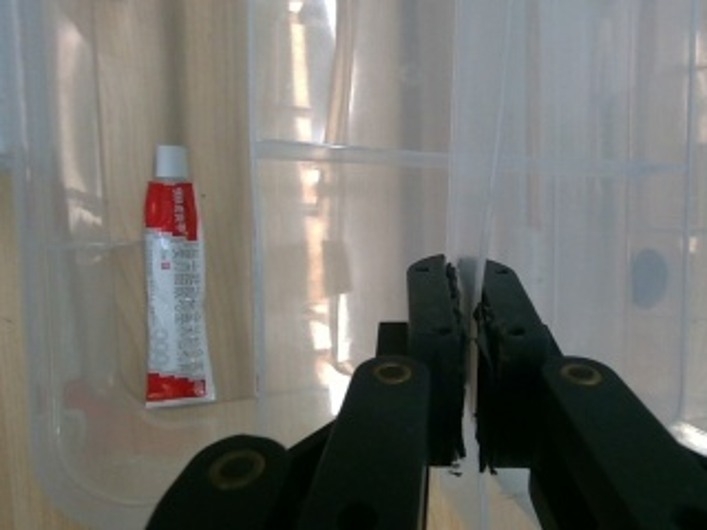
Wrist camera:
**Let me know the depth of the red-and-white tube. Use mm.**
225 millimeters

